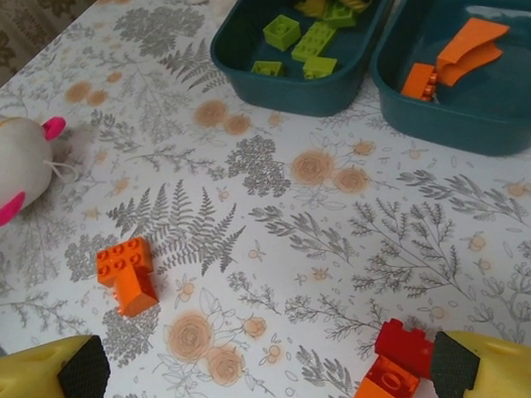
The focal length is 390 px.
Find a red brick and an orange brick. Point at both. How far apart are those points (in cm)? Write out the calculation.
Red brick: pixel (406, 346), depth ≈ 26.7 cm
Orange brick: pixel (384, 391), depth ≈ 25.6 cm
Gap across the image ≈ 3.2 cm
Depth gap = 26.7 − 25.6 = 1.1 cm
Total distance = √(gap across the image² + depth gap²) = √(3.2² + 1.1²) = 3.4 cm
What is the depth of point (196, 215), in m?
0.396
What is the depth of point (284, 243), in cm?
36.0
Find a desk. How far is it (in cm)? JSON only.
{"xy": [344, 233], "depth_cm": 35.1}
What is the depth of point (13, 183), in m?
0.400
